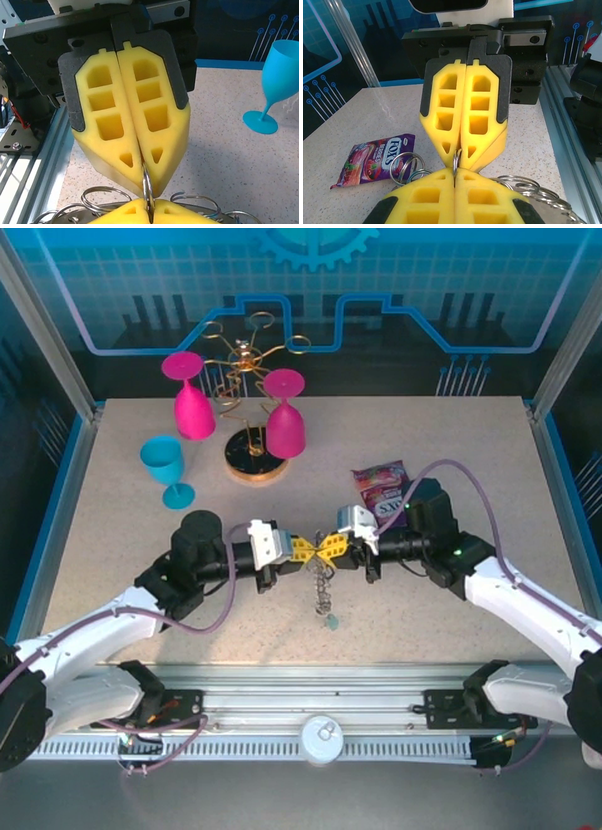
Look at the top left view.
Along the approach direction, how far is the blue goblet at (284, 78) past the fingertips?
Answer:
~31.1 cm.
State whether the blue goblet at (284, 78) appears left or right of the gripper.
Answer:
Right.
